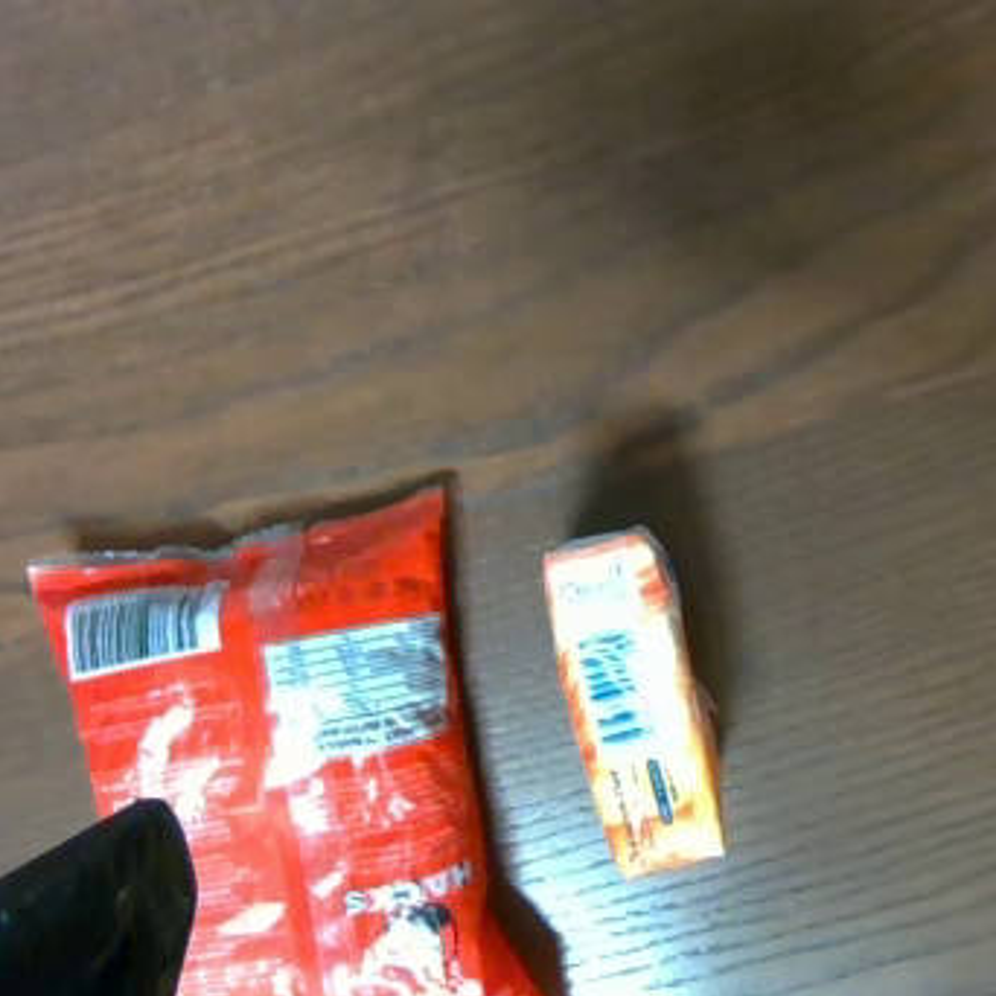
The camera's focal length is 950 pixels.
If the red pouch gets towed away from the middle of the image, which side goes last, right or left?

right

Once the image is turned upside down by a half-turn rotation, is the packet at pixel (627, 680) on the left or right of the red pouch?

left

